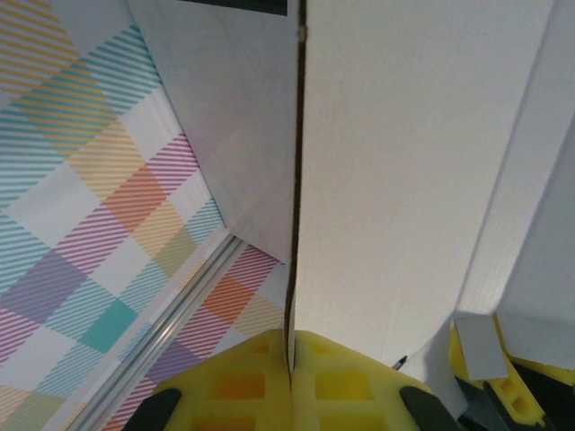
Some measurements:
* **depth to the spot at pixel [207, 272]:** 80.0 centimeters.
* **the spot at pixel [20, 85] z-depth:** 35.7 centimeters.
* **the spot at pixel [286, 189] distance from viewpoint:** 51.2 centimeters.
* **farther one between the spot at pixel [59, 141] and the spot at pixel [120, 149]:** The spot at pixel [120, 149].
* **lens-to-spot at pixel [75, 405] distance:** 63.7 centimeters.
